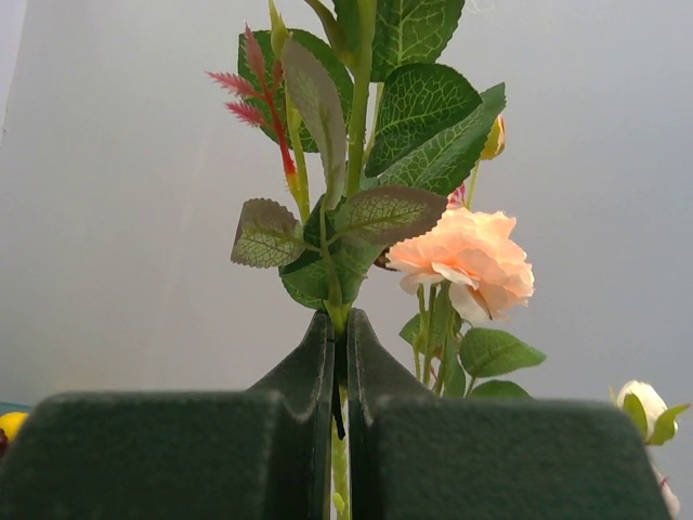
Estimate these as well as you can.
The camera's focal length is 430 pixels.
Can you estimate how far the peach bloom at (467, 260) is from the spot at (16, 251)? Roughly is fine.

I get 32 inches.

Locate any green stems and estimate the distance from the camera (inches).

(344, 314), 5 inches

